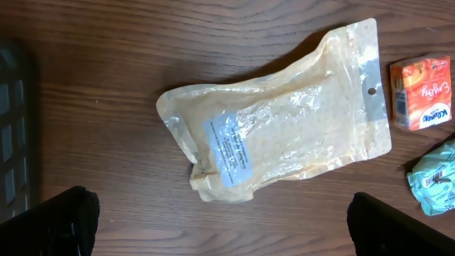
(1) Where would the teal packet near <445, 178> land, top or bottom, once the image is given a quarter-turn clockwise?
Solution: Bottom
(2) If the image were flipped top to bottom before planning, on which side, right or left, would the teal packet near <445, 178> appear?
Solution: Right
